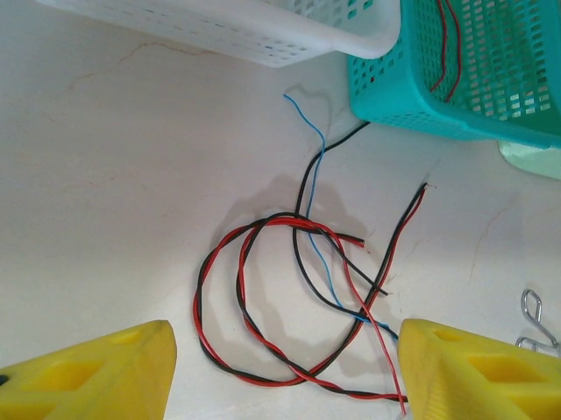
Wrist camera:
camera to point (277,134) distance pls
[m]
0.302 metres, roughly.

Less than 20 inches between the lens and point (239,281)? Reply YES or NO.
YES

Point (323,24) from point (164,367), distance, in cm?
The distance is about 19.7 centimetres.

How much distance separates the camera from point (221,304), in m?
Estimated at 0.259 metres.

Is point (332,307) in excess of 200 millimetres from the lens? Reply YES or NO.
YES

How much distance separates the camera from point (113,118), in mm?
About 237 millimetres.

